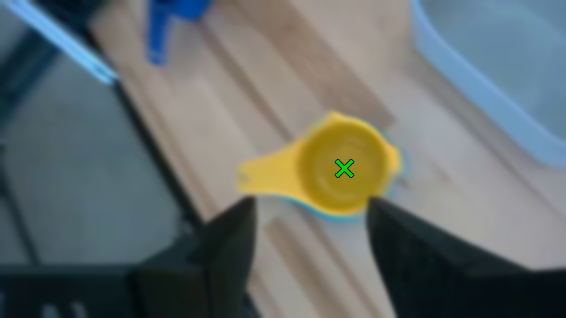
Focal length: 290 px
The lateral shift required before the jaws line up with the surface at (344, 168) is 4.2 cm to the right.
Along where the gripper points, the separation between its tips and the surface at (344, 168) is 14.6 cm.
